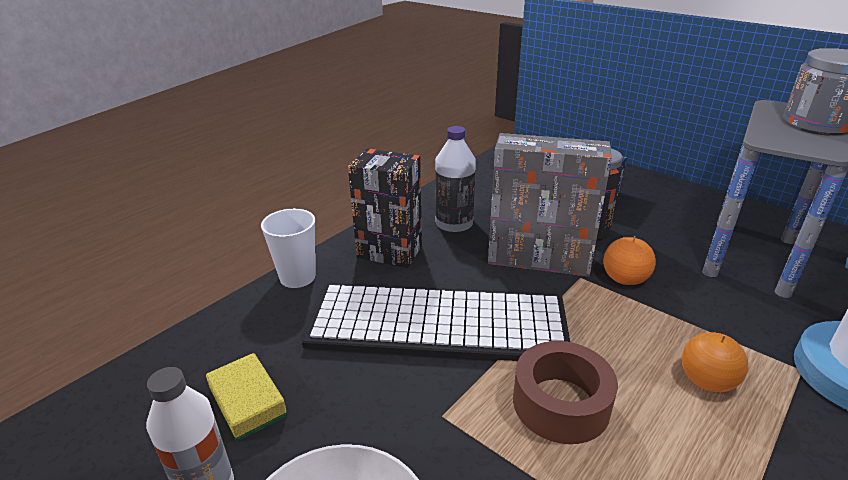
nearest pick (the cup at 293,247, the bottle at 455,183): the cup
Euclidean the point at 755,394–the cup at 293,247: 0.638 metres
the box at 386,206 z-depth: 0.855 metres
depth of the point at 130,272: 2.010 metres
distance camera to the keyboard at 434,321: 0.769 metres
farther target (the point at 444,221, the point at 755,394): the point at 444,221
the point at 94,467 depth: 0.606 metres
range to the point at 143,44: 3.533 metres
